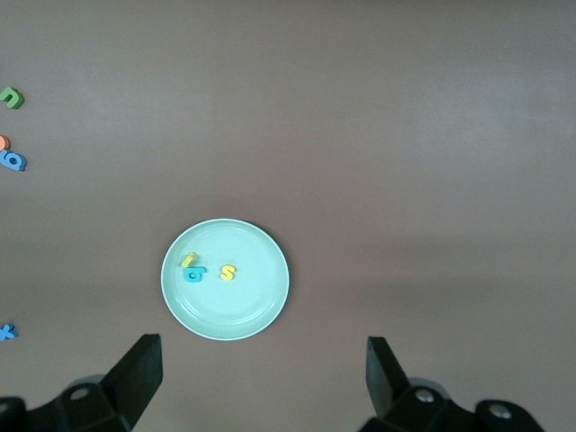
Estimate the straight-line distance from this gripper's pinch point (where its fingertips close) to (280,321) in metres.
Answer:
0.43

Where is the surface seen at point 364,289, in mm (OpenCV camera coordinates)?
(122, 119, 576)

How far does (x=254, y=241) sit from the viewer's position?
55.1 centimetres

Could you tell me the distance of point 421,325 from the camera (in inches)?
23.18

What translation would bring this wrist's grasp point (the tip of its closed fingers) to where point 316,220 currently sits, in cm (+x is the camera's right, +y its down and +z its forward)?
(5.2, -5.4, 39.3)

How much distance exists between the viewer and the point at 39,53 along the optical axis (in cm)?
50.6

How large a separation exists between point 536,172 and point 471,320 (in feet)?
0.87

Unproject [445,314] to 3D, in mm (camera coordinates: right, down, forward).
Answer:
(262, 165, 587)

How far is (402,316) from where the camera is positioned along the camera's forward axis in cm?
58.5

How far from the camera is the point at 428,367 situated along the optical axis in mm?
601

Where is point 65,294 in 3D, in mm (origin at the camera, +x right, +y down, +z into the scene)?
(-369, 127, 565)

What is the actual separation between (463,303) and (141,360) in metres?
0.58

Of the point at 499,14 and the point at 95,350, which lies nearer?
the point at 499,14

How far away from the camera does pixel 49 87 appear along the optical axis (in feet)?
1.69

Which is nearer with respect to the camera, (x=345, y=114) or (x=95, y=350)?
(x=345, y=114)

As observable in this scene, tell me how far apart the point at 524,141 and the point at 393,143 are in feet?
0.69

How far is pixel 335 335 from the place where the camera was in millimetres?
588

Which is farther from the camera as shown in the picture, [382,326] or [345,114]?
[382,326]

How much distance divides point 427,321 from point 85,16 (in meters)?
0.71

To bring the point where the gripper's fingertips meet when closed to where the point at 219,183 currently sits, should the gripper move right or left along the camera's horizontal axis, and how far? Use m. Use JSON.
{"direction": "left", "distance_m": 0.100}

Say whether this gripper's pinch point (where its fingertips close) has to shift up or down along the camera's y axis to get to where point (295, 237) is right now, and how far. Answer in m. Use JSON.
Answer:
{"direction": "up", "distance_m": 0.028}

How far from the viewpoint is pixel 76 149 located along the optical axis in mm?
529

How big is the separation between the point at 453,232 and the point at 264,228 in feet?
1.01

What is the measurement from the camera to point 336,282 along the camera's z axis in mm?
573

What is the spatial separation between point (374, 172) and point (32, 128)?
1.729 ft
